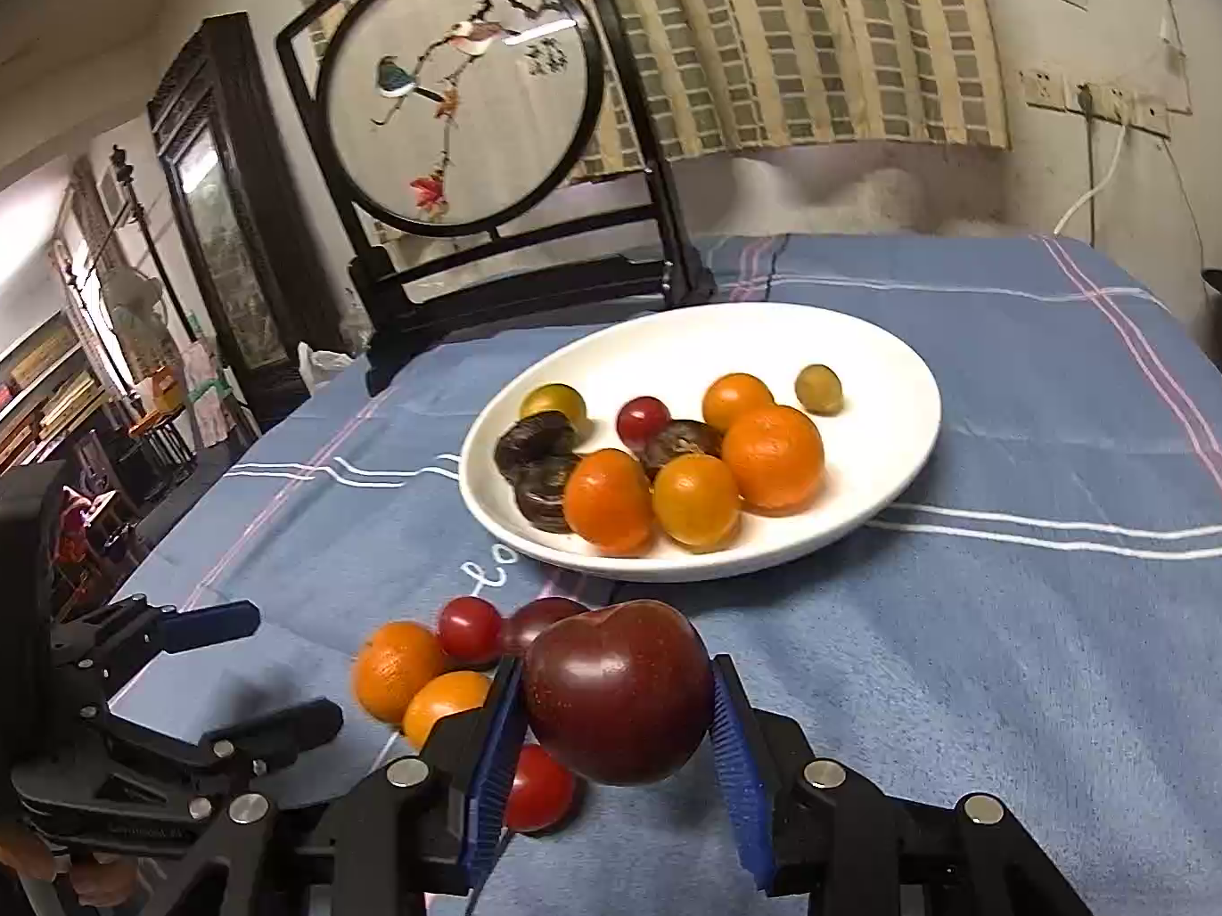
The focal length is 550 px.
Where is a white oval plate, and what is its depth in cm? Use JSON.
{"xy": [868, 437], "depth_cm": 25.6}
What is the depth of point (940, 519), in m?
0.21
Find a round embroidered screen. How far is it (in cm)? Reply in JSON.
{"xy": [455, 103], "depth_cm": 36.7}
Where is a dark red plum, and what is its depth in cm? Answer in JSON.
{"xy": [620, 702], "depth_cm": 10.0}
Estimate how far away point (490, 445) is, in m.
0.31
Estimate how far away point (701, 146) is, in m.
0.80
